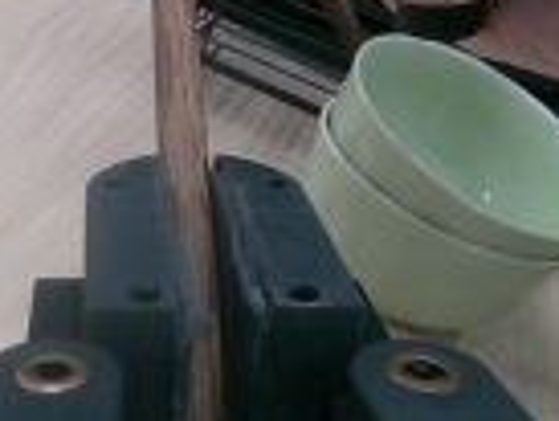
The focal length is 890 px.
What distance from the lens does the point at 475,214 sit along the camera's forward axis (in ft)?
1.12

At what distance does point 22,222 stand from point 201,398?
289mm

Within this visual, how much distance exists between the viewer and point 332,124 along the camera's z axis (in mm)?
375

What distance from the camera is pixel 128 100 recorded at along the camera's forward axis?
1.559ft

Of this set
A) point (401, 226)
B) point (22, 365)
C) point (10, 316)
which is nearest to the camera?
point (22, 365)

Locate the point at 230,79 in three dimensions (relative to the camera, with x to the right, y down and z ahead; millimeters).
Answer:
(-31, -79, 537)

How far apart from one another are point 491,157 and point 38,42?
0.815ft

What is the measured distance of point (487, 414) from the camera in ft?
0.23

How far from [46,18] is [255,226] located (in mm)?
466

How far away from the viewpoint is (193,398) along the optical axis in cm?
8.5

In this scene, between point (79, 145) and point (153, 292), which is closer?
point (153, 292)

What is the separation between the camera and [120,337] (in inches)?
2.98

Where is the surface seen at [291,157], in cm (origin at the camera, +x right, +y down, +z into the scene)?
(0.5, -2.9, 49.2)

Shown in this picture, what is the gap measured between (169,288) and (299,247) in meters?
0.01

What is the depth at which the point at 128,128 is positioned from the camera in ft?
1.48

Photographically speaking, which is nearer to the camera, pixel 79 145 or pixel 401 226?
pixel 401 226

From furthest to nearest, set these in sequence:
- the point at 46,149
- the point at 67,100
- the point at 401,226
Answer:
1. the point at 67,100
2. the point at 46,149
3. the point at 401,226

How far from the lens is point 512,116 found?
1.420 ft

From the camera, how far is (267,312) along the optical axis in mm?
78

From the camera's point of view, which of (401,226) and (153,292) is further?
(401,226)

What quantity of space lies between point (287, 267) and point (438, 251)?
0.28m

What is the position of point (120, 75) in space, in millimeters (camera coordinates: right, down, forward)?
(-91, -77, 495)
